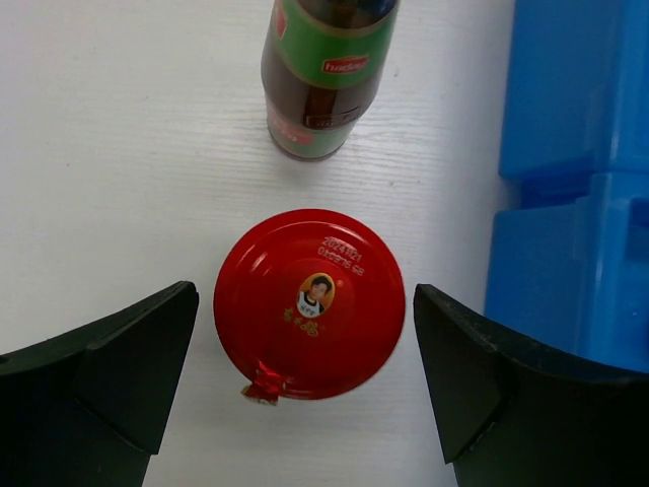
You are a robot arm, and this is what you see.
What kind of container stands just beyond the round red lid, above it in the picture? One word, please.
Bottle
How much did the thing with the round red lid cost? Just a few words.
Can't tell from the photo
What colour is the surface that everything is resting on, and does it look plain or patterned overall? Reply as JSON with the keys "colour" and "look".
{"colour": "white", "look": "plain"}
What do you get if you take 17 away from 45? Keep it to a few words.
It's 28
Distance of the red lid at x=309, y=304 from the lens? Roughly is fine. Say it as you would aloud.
One hundred thirty-two millimetres
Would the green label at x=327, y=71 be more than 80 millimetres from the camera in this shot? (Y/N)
Y
